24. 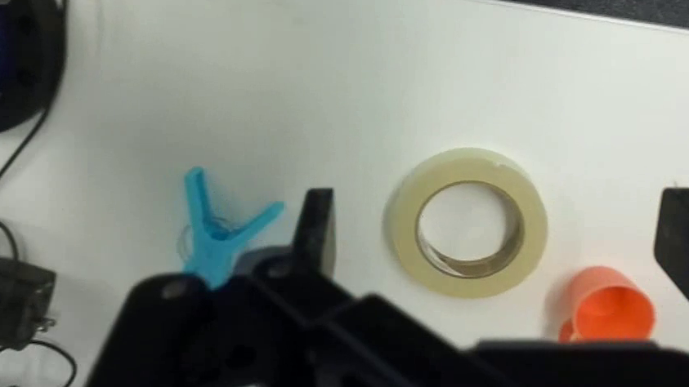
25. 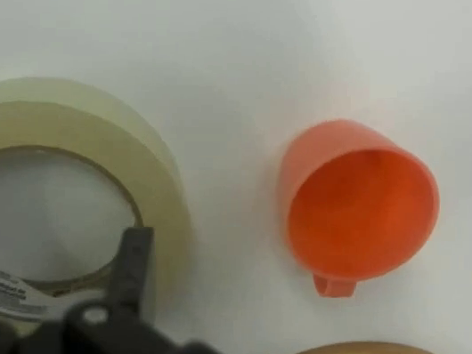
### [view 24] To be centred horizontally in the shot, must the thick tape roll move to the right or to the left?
left

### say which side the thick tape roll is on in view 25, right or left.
left

